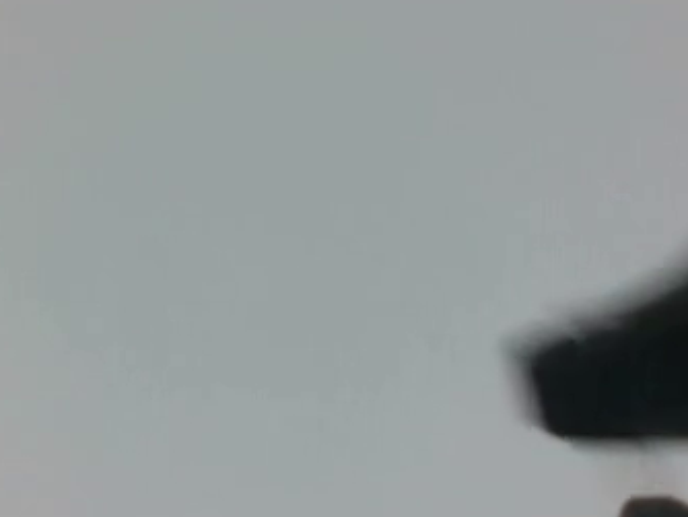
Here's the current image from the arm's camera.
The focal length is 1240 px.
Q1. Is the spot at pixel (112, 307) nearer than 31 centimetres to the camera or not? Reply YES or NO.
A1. NO

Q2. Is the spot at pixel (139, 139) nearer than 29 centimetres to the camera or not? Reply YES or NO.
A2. NO

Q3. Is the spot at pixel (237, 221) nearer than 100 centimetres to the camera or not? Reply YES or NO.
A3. YES

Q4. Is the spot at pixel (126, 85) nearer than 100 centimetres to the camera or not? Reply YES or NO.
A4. YES

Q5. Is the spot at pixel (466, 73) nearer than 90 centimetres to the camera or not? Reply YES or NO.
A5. YES

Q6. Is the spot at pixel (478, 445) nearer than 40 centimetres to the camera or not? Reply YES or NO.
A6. NO

